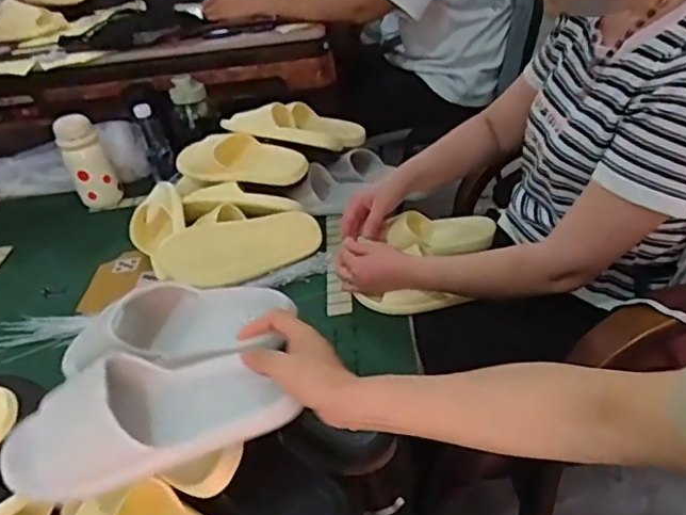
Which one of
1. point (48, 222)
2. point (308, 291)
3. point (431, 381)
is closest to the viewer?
point (431, 381)

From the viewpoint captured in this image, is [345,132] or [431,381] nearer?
[431,381]

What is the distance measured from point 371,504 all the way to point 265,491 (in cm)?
16.6

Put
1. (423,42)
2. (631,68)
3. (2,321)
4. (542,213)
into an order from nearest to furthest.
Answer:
(631,68) → (542,213) → (2,321) → (423,42)

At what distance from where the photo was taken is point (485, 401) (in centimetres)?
46.2

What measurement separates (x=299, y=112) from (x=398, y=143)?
483mm

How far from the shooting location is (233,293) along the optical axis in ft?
2.27

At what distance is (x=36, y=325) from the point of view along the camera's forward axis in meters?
1.10

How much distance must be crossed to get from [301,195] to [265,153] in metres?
0.11

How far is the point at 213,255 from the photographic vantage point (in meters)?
1.09

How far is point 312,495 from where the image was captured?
2.215 ft

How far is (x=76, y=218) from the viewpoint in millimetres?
1494

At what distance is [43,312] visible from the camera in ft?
3.76

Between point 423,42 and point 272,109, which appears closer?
point 272,109

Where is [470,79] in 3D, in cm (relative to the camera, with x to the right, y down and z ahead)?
(36.0, -49.7, 175.4)

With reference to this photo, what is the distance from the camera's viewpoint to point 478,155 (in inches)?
40.33

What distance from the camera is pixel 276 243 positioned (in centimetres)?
112.6

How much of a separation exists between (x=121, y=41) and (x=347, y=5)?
0.52 m

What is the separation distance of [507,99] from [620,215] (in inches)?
15.76

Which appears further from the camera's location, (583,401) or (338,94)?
(338,94)

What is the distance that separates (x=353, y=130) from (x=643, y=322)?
86.7 cm

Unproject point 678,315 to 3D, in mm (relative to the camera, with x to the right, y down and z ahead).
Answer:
(397, 68, 695)

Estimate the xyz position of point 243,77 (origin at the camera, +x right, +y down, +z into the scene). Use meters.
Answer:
(-0.220, -0.408, 1.503)
